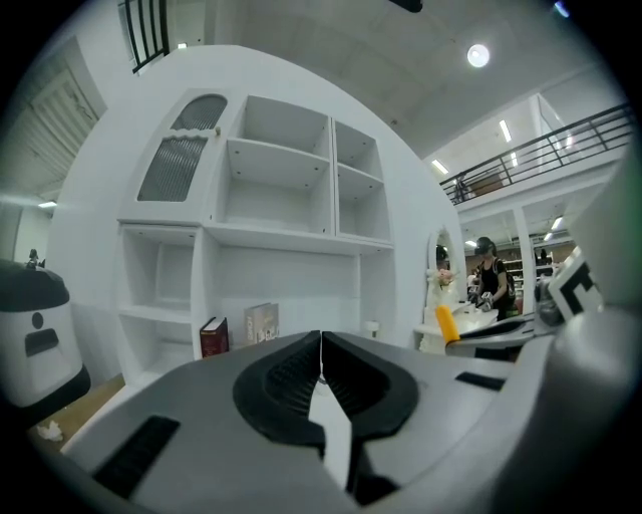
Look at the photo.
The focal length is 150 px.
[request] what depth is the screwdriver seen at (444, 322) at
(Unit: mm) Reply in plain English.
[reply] Around 145 mm.
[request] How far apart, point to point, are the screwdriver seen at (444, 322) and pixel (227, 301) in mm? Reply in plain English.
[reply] ~691 mm
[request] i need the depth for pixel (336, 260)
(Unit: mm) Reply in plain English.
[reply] Close to 792 mm.
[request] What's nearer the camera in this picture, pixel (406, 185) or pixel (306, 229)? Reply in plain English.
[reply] Going with pixel (306, 229).
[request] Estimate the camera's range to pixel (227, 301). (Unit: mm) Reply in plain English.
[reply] Close to 564 mm.
